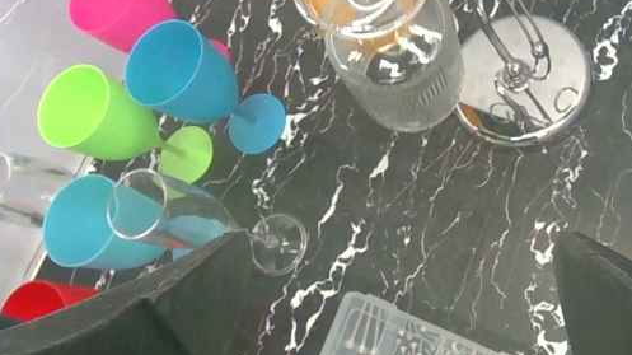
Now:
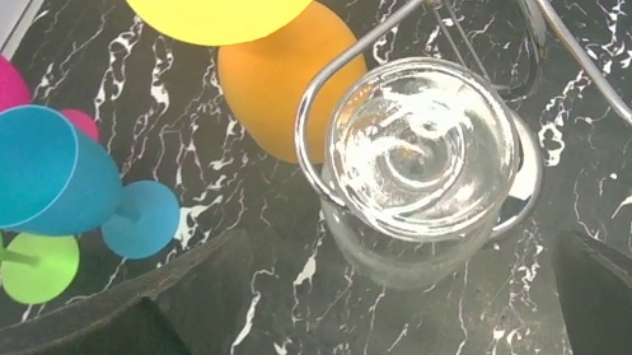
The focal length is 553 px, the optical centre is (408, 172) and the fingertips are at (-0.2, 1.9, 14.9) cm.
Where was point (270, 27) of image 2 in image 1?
out of view
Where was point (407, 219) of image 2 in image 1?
[355, 30]
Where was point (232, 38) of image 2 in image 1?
out of view
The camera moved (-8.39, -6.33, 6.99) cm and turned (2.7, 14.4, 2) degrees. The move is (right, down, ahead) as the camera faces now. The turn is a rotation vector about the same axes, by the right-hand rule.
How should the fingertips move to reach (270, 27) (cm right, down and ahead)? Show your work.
Same point in image 1: out of view, so can't triangulate
Estimated depth ≈ 18.0 cm
Right of the camera = (x - centre x) * depth / focal length = (270 - 408) * 18.0 / 553 = -4.5 cm
Down from the camera = (y - centre y) * depth / focal length = (27 - 172) * 18.0 / 553 = -4.7 cm
Offset = (right, down, depth) - fingertips = (-4.5, -4.7, 18.0) - (-0.2, 1.9, 14.9) = (-4.3, -6.6, 3.1) cm
Between the fingers? no
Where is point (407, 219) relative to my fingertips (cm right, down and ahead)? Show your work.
Same point in image 1: (355, 30)
Lens distortion: small
With the camera's turn undone = (355, 30) rotated by (-2.7, -14.4, -2) degrees = (205, 55)
Shift in x = 205 - 407 = -202 px
Pixels from centre = 205 - 408 = -203 px
Depth = (focal length * move right - pixels from centre * move ahead) / shift = (553 * (-8.39) - (-203) * 6.99) / (-202) = (-4639.67 - (-1418.97)) / (-202) = -3220.7 / (-202) = 15.9 cm
Right of the camera = (x - centre x) * depth / focal length = (407 - 408) * 15.9 / 553 = 0.0 cm
Down from the camera = (y - centre y) * depth / focal length = (219 - 172) * 15.9 / 553 = 1.4 cm
Offset = (right, down, depth) - fingertips = (0.0, 1.4, 15.9) - (-0.2, 1.9, 14.9) = (0.2, -0.5, 1.0) cm
Between the fingers? maybe
